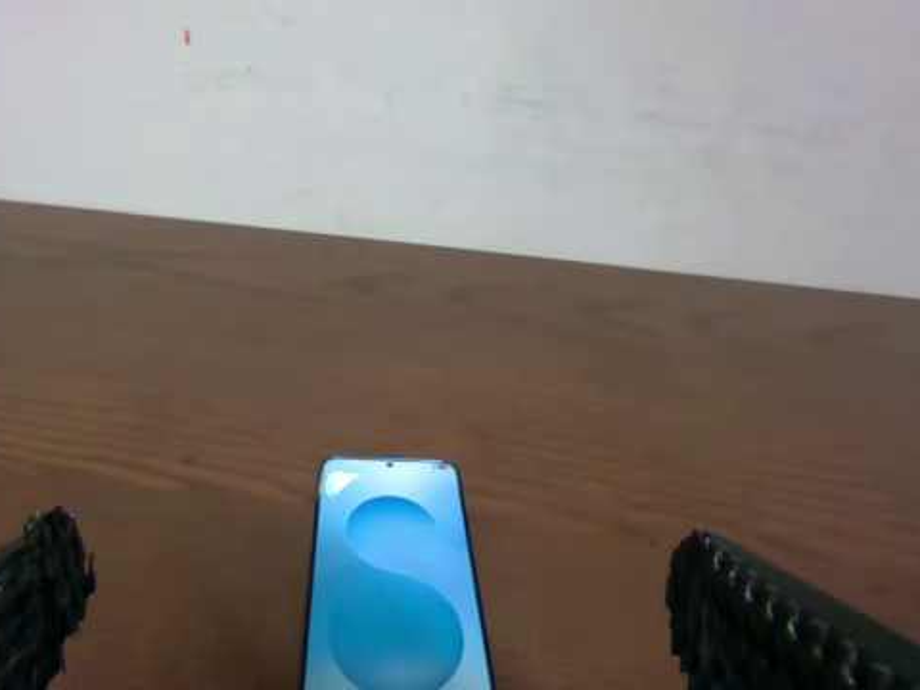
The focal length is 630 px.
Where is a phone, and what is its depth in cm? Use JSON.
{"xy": [393, 600], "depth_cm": 26.9}
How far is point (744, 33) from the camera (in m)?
0.507
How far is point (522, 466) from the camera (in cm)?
36.0
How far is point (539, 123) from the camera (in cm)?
55.3
